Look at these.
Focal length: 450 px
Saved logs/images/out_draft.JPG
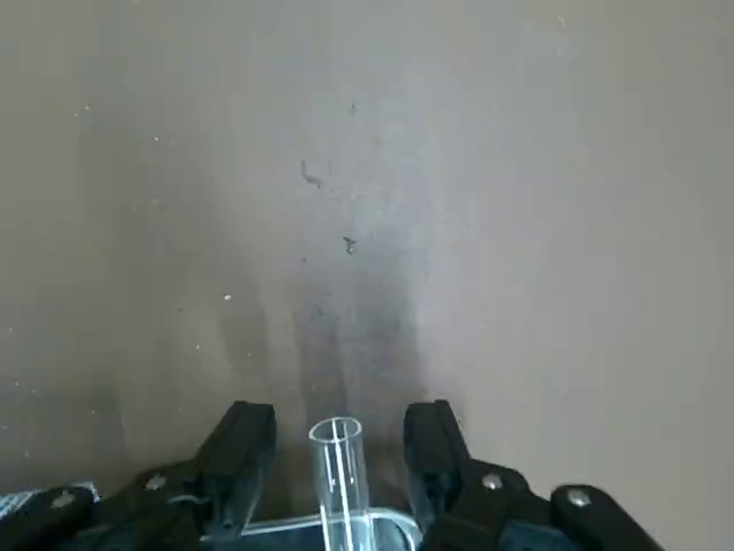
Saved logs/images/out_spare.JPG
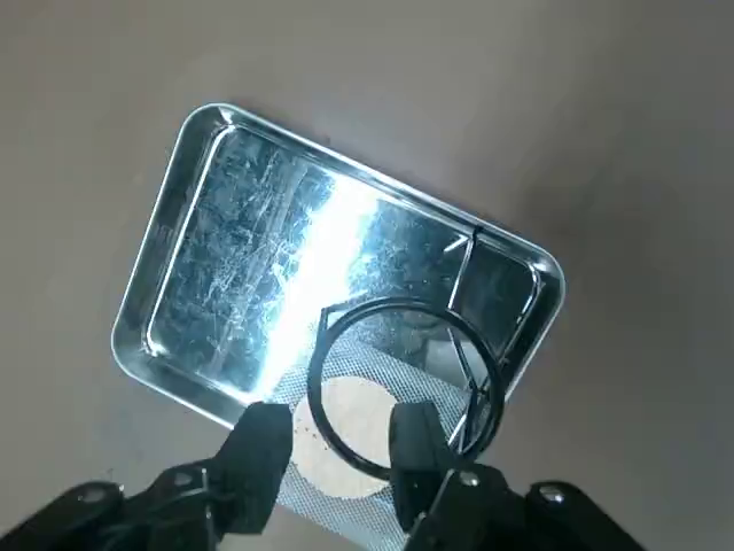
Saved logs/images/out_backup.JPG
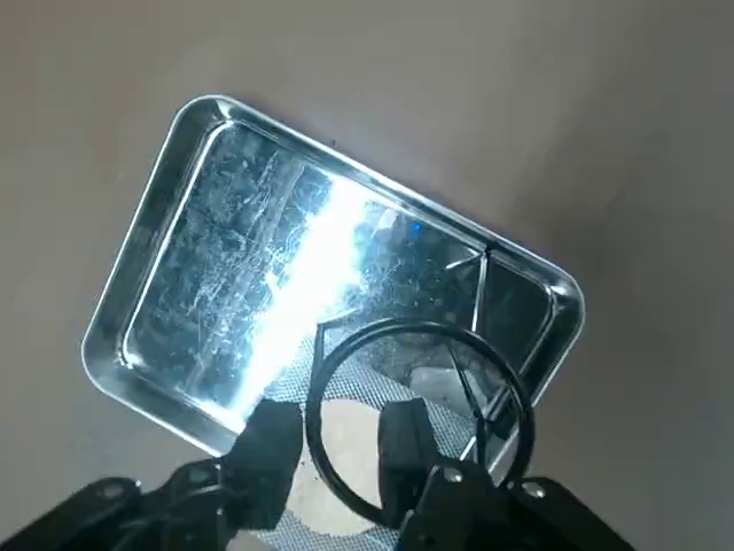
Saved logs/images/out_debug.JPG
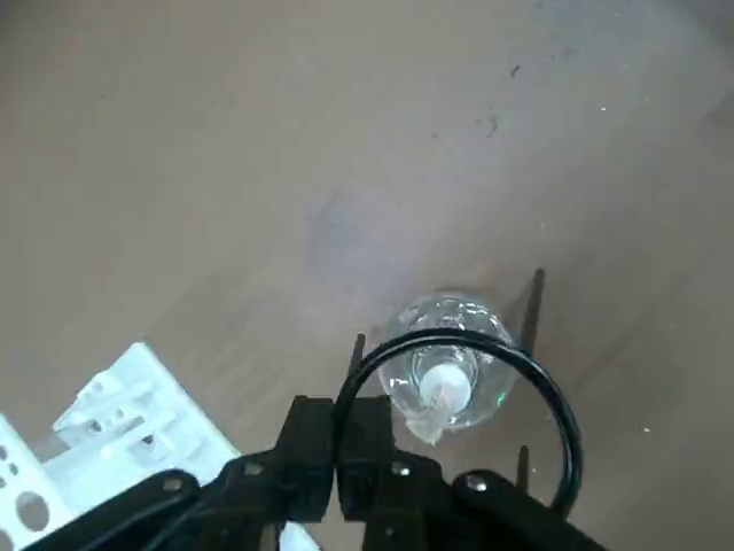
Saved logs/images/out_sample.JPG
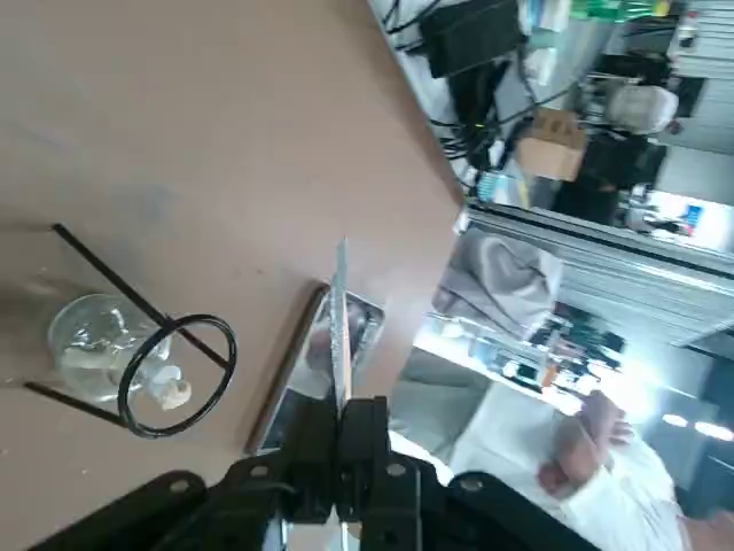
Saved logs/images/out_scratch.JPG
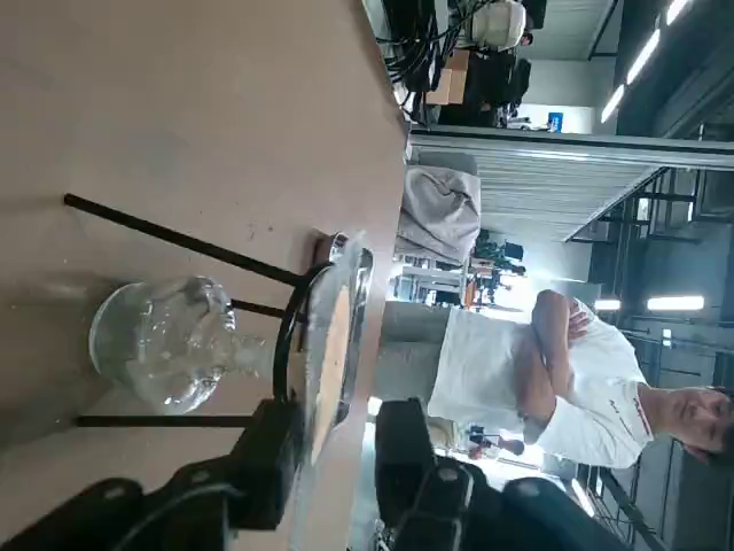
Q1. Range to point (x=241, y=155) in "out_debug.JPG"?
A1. ~0.305 m

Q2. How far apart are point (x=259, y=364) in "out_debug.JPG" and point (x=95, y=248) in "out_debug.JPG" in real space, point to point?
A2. ~0.154 m

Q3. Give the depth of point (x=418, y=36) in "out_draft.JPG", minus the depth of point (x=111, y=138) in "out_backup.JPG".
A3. -0.085 m

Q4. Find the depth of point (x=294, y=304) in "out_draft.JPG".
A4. ~0.192 m

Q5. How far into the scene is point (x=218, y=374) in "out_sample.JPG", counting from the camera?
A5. ~0.480 m

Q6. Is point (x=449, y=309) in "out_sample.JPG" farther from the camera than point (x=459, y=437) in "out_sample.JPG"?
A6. Yep

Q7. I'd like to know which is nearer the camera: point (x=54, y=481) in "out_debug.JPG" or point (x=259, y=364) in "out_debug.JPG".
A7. Point (x=54, y=481) in "out_debug.JPG"

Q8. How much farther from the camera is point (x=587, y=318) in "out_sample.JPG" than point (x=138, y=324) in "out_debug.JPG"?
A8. 5.270 m

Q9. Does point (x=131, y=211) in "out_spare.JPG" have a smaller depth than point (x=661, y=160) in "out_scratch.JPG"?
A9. Yep

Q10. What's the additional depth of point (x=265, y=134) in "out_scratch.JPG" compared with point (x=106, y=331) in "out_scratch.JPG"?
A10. ~0.151 m

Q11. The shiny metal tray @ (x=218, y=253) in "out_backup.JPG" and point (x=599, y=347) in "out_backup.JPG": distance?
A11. ~0.242 m

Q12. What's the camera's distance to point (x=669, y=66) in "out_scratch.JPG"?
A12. ~4.717 m

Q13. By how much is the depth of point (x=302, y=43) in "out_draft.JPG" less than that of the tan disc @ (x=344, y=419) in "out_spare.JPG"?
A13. 0.107 m

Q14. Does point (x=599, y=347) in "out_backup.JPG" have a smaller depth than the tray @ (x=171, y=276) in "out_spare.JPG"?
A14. Yep

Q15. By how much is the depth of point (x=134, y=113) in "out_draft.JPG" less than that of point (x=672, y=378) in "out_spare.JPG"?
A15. 0.088 m

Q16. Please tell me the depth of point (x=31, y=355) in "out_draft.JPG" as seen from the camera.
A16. ~0.188 m

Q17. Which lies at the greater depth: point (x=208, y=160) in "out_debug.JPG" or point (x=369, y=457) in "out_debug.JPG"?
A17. Point (x=208, y=160) in "out_debug.JPG"

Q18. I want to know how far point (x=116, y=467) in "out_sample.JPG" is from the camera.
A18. ~0.404 m

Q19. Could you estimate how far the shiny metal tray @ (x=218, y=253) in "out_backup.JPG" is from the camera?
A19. ~0.285 m

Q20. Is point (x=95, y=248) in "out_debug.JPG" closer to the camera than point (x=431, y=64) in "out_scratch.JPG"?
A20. Yep

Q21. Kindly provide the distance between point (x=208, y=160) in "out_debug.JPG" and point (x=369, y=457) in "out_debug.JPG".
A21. ~0.262 m

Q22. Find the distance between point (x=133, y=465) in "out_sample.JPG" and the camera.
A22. ~0.420 m

